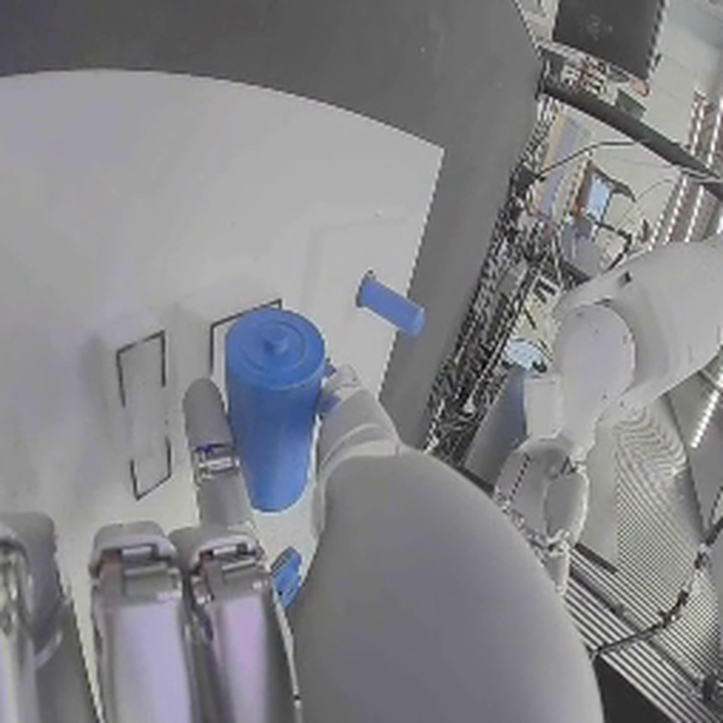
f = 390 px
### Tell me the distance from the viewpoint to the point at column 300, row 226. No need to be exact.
18 cm

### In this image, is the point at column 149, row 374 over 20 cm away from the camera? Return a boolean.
false

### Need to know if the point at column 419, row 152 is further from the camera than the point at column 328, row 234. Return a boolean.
true

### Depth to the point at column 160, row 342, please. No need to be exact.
12 cm

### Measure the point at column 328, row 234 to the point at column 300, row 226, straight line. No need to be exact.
3 cm

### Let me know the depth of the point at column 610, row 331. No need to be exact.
30 cm

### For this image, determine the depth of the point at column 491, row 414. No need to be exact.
102 cm

